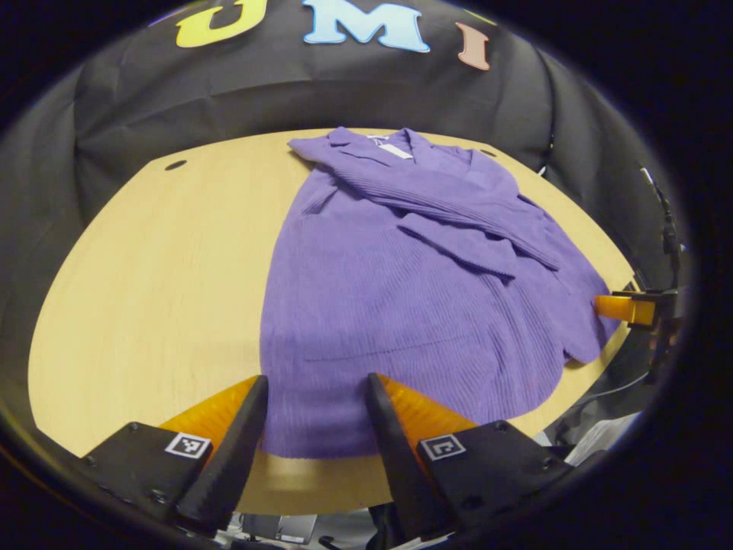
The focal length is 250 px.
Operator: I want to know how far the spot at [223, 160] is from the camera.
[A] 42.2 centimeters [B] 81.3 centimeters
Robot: A
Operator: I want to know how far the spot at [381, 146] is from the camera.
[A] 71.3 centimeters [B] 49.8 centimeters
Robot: B
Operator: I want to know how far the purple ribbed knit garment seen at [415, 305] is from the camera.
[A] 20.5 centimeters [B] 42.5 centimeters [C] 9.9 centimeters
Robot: A
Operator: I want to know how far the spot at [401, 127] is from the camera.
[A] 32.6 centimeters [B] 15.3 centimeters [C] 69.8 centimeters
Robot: C
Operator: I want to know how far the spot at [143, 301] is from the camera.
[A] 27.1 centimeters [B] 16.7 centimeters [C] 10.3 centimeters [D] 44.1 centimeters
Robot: B
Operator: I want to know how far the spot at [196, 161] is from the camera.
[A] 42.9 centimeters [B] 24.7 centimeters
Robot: A
